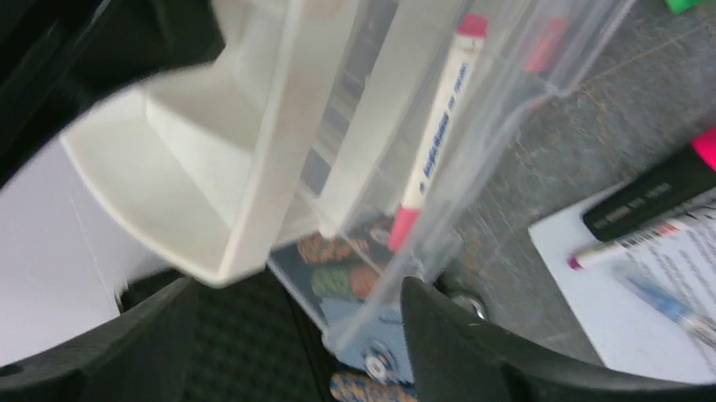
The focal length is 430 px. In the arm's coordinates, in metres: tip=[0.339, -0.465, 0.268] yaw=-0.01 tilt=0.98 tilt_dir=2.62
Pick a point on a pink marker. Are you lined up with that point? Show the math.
Pink marker: at (467, 43)
Where the gripper would land, going straight down: (590, 157)
Offset right in the picture: about -0.010 m
Offset up in the picture: about 0.074 m
Picture right, in the arm's axes = (cos(yaw), sin(yaw)) = (cos(-0.01), sin(-0.01)) = (1.000, -0.010)
Picture up, in the arm's axes = (-sin(yaw), cos(yaw)) = (0.010, 1.000)
Move = offset right * picture right + offset up * picture up = -0.010 * (1.000, -0.010) + 0.074 * (0.010, 1.000) = (-0.009, 0.074) m
New position = tip + move = (0.339, -0.465) + (-0.009, 0.074) = (0.330, -0.391) m
Distance to move = sqrt((-0.009)^2 + 0.074^2) = 0.075 m
Lined up (within 0.02 m)? 0.075 >= 0.02, so no
